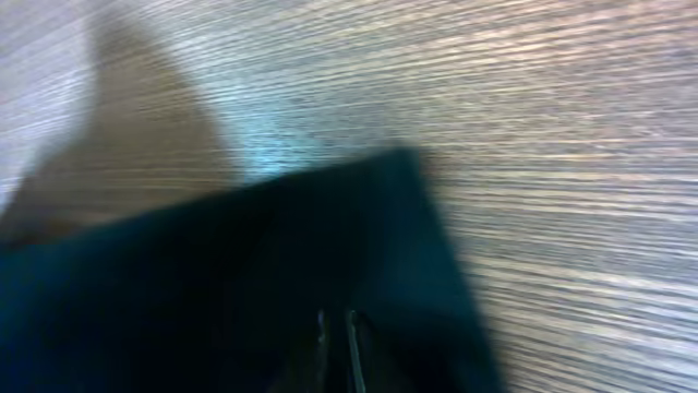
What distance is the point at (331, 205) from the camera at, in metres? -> Its depth is about 0.126 m.
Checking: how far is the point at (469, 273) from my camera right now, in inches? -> Looks like 3.9 in.
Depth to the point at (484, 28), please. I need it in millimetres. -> Looks like 108 mm.
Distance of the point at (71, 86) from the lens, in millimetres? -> 241 mm from the camera.
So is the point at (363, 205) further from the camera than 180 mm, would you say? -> no
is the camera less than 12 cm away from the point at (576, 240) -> yes
